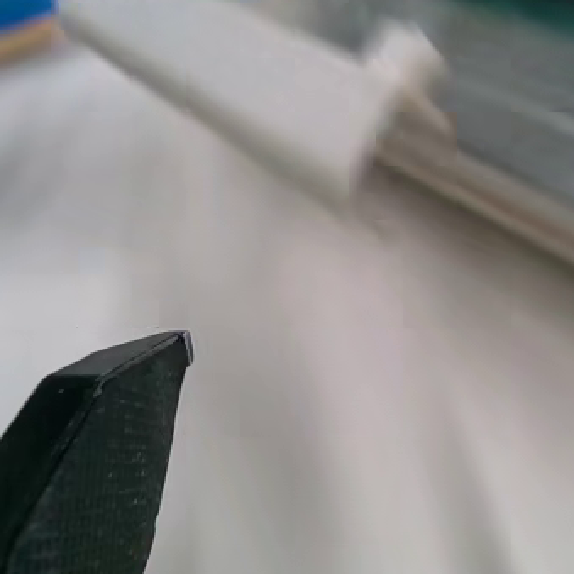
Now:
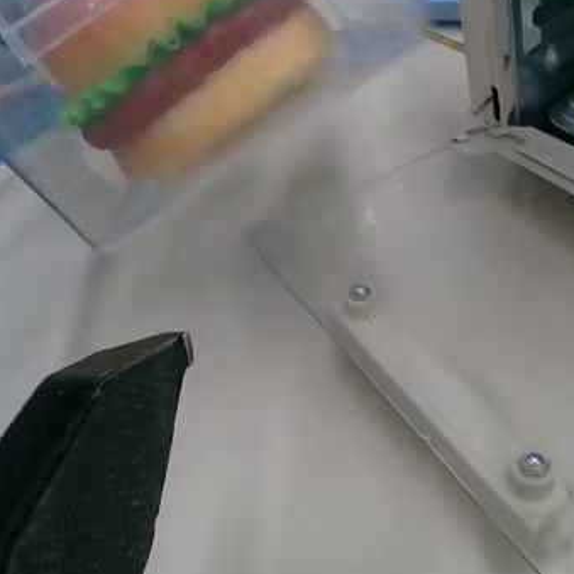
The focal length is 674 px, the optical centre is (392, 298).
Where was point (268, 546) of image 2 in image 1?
out of view
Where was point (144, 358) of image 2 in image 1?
on the gripper
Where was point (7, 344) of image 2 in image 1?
out of view
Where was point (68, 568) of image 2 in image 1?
on the gripper
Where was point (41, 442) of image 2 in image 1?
on the gripper
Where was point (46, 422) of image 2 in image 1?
on the gripper
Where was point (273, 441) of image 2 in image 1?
hidden
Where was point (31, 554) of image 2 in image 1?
on the gripper
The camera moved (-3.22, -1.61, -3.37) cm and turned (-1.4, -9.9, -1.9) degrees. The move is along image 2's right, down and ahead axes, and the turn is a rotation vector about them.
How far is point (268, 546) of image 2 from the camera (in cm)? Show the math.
In image 1: out of view, so can't triangulate
Depth by eye ≈ 23.7 cm
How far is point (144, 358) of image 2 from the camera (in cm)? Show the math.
In image 1: it moves with the camera, so can't triangulate
Depth by eye ≈ 8.6 cm
